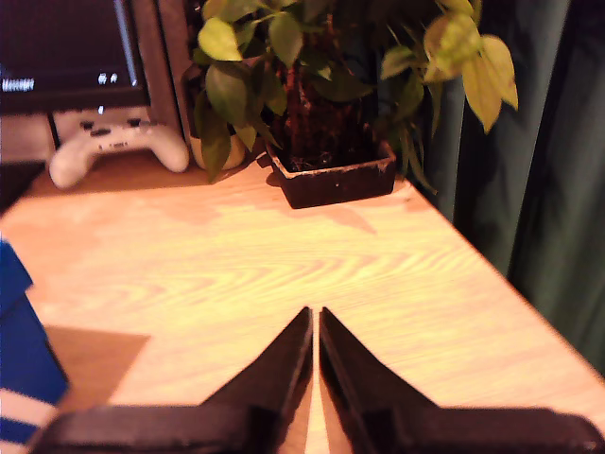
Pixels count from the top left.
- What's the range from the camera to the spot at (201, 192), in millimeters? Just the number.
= 496
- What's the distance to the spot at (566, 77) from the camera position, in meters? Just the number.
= 0.544
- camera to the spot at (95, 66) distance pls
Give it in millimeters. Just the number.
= 388
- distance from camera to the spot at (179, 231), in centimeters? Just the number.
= 42.9
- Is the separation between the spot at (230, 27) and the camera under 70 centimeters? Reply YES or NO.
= YES.
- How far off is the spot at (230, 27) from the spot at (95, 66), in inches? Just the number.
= 5.0
